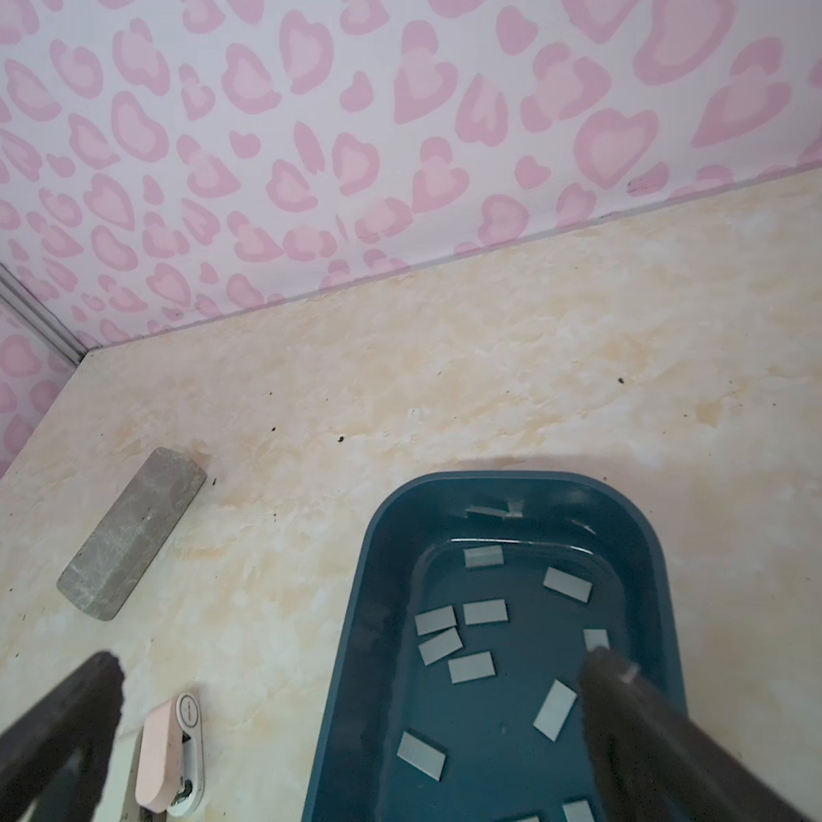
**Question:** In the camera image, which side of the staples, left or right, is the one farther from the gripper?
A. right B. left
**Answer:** A

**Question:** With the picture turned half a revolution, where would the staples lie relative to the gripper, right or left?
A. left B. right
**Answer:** A

